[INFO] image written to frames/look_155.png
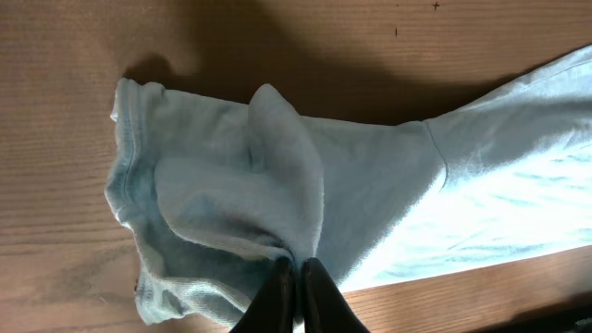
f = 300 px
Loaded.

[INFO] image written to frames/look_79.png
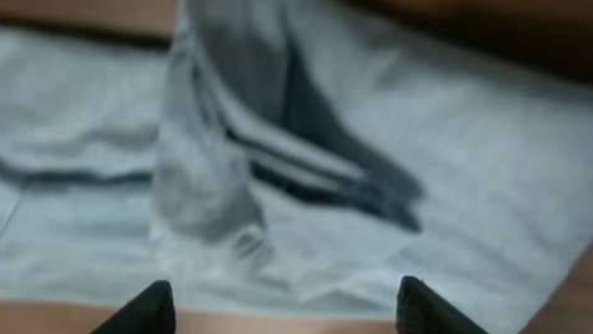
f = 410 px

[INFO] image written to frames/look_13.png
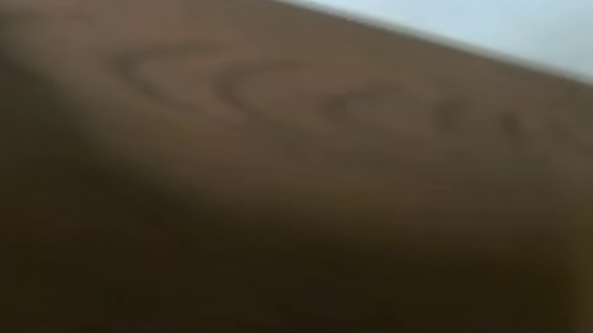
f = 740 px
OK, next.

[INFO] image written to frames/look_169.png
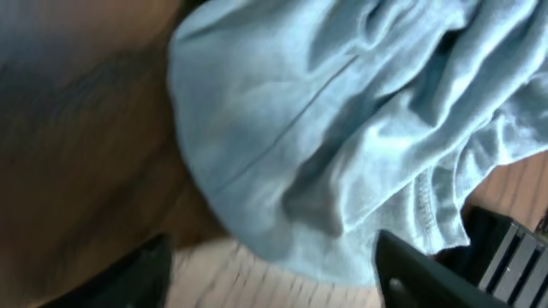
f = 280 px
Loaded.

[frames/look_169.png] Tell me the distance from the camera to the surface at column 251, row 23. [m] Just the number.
0.100
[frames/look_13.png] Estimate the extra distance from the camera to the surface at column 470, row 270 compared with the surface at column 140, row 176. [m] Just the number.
0.148
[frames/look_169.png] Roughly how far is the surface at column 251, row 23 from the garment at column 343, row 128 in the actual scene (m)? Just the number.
0.055
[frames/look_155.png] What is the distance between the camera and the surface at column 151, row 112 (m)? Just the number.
0.200
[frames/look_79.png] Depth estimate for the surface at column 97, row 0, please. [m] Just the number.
0.154
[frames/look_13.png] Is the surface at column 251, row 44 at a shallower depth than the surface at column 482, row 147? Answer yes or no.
Yes.
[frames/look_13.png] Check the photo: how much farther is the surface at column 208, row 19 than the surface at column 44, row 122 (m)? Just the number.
0.118
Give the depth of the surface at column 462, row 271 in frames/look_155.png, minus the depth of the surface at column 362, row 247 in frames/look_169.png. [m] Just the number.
0.205
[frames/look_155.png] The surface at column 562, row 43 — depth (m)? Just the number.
0.274
